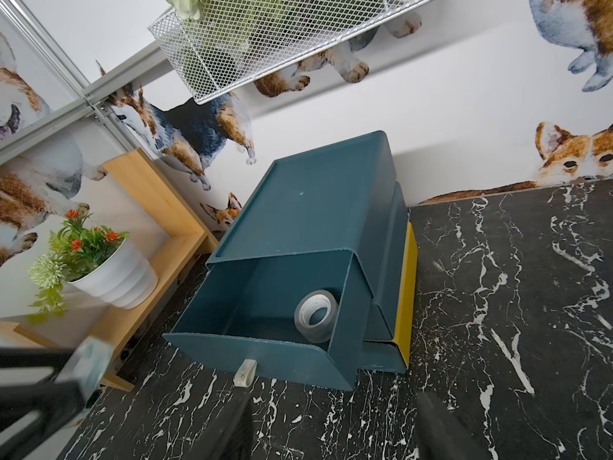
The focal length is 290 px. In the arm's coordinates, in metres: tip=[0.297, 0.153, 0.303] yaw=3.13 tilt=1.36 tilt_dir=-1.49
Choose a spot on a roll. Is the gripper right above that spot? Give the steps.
Roll: pixel (317, 309)
Where the gripper would land: below the picture
Offset right in the picture ~ -0.082 m
Offset up in the picture ~ 0.162 m
Picture right, in the arm's axes = (cos(yaw), sin(yaw)) = (cos(3.13), sin(3.13)) = (-1.000, 0.012)
Picture up, in the arm's axes = (-sin(yaw), cos(yaw)) = (-0.012, -1.000)
Move = offset right * picture right + offset up * picture up = -0.082 * (-1.000, 0.012) + 0.162 * (-0.012, -1.000) = (0.080, -0.163) m
New position = tip + move = (0.297, 0.153) + (0.080, -0.163) = (0.377, -0.010) m
Distance to move = sqrt(0.080**2 + (-0.163)**2) = 0.182 m
Lined up (within 0.02 m)? 0.182 >= 0.02, so no
